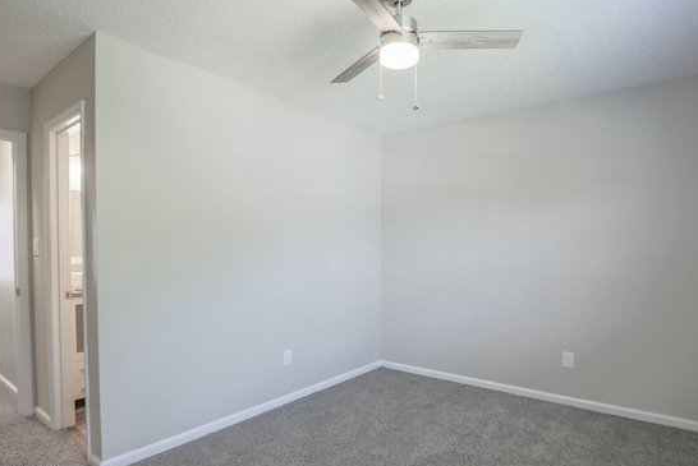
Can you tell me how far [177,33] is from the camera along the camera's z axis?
221cm

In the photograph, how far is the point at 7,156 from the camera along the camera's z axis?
11.8 ft

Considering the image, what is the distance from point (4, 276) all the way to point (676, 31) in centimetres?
515

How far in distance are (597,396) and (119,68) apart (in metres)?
3.77

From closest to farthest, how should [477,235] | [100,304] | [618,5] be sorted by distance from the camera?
[618,5] → [100,304] → [477,235]

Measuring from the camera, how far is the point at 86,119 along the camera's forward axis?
2298mm

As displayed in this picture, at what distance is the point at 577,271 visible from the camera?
3.12 metres

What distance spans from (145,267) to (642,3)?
2.84 m

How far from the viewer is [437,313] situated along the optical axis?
3838 mm

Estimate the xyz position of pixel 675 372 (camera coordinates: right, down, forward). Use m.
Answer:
(2.16, 0.92, 2.75)

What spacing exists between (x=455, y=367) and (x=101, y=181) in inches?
121

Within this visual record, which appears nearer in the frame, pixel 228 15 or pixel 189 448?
pixel 228 15

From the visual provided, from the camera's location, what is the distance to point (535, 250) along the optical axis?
3318mm

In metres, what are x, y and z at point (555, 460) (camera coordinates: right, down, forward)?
(1.16, 1.28, 2.36)

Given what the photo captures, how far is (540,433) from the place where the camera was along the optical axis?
2.69m

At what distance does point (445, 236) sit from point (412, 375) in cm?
132

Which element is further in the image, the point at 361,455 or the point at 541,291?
the point at 541,291

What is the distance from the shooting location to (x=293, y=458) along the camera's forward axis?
2402 millimetres

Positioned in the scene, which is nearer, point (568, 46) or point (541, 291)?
point (568, 46)

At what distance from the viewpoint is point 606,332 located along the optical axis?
299 centimetres

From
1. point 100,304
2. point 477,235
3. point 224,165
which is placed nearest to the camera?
point 100,304

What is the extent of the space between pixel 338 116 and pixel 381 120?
1.31 feet

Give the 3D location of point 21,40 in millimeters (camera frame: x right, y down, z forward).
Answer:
(-1759, -1037, 2260)
